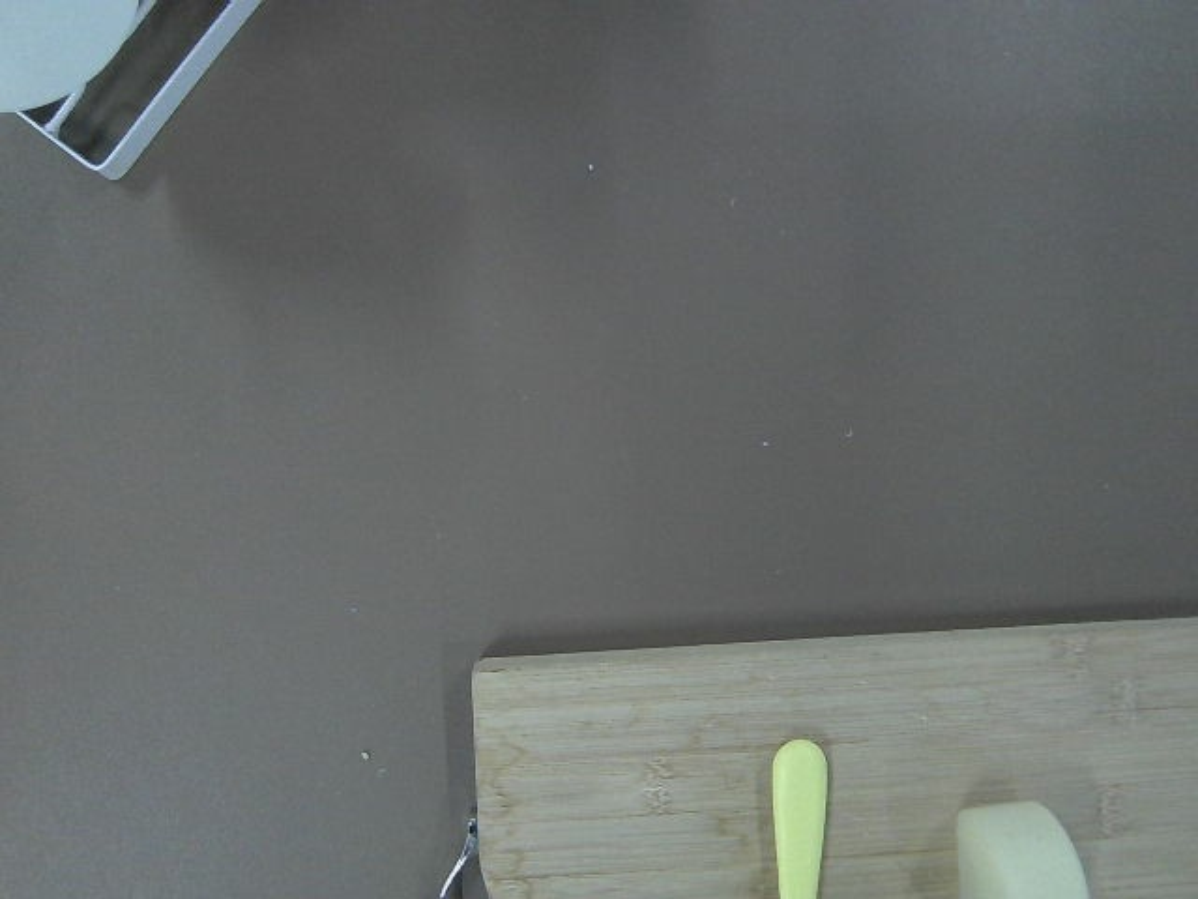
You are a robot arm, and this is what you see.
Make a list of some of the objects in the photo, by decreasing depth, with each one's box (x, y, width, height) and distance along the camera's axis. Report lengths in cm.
1. wooden cutting board: [474, 618, 724, 281], 34.5 cm
2. yellow-green knife: [773, 740, 54, 159], 34.2 cm
3. white dish rack: [21, 0, 239, 180], 33.9 cm
4. pale green block: [957, 802, 132, 97], 32.6 cm

